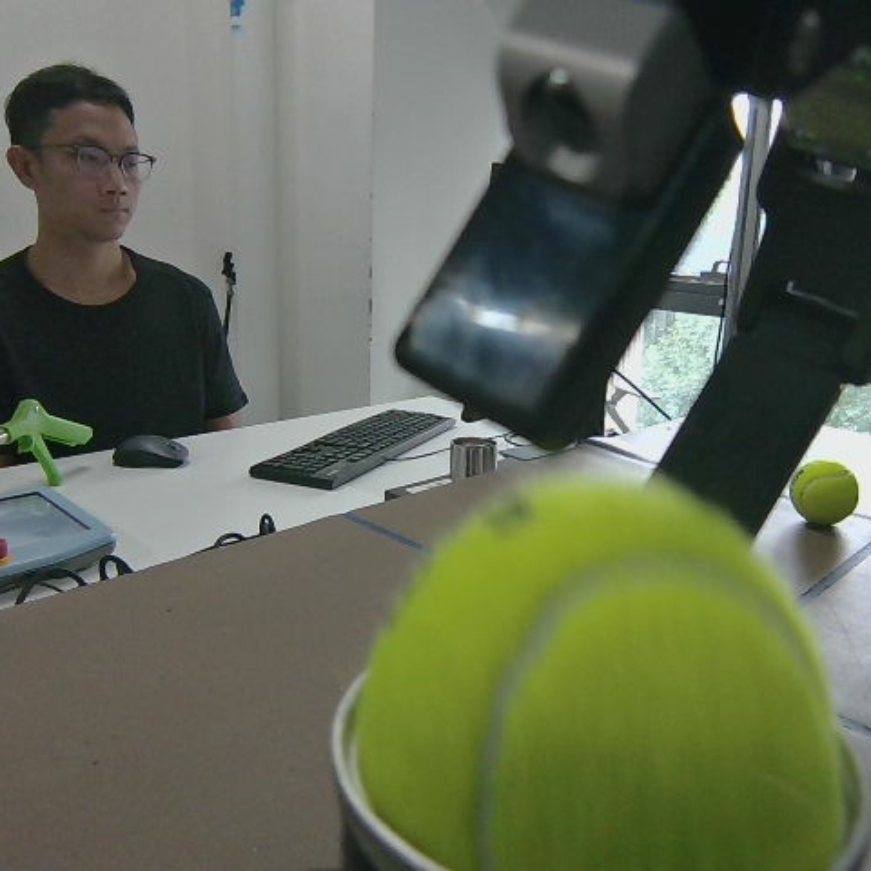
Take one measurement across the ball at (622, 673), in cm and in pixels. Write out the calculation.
True size ≈ 9.7 cm
Edges: (365, 676), (822, 672)
Size in pixels = √((822 − 365)² + (676 − 672)²) = 457 px
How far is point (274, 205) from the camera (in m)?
2.594
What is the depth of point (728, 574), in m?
0.172
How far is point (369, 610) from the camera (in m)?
0.623
